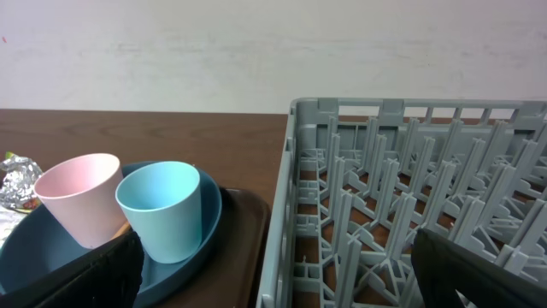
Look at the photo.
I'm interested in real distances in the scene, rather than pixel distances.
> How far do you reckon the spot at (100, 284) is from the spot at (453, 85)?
619 millimeters
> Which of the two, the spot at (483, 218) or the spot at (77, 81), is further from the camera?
The spot at (77, 81)
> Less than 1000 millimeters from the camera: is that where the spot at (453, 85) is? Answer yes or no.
Yes
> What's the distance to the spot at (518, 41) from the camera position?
475 millimeters
